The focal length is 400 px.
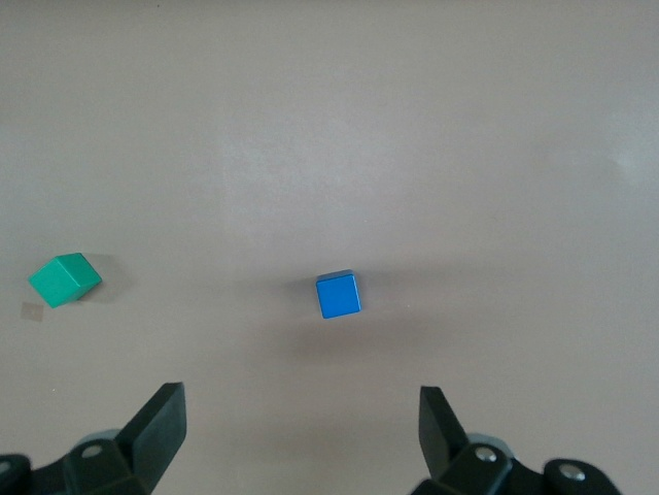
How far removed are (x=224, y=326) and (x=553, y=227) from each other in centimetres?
47.6

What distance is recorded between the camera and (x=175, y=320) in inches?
21.82

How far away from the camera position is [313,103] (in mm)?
528

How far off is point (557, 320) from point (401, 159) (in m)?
0.317

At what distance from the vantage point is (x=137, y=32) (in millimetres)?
518

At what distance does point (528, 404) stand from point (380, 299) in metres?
0.267

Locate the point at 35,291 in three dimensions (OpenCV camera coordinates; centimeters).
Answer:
(-41.2, 5.9, 54.8)

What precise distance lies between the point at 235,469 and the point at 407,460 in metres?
0.251

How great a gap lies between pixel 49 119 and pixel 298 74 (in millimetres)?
336

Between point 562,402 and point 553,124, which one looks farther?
point 562,402

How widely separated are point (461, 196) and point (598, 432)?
1.316 feet

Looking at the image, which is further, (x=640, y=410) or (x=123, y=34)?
(x=640, y=410)

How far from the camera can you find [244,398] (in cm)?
56.6

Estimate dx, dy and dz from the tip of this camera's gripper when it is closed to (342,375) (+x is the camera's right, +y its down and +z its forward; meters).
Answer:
(0.025, 0.120, 0.400)

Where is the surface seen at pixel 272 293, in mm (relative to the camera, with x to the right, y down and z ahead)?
(-83, 61, 552)

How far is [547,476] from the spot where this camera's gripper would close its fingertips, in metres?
0.092

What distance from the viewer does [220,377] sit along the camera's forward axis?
56.3 centimetres

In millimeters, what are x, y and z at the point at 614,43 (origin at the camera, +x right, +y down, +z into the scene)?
(375, -272, 525)

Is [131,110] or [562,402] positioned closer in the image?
[131,110]

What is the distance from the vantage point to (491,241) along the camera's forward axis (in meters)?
0.548

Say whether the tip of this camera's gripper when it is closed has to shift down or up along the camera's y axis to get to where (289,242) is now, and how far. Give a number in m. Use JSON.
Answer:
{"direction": "up", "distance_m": 0.068}

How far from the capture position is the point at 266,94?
52.7 cm

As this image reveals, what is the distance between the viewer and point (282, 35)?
1.706ft

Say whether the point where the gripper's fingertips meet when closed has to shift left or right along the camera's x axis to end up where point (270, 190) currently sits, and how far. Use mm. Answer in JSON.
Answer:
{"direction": "left", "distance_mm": 73}

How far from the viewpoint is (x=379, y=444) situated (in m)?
0.574
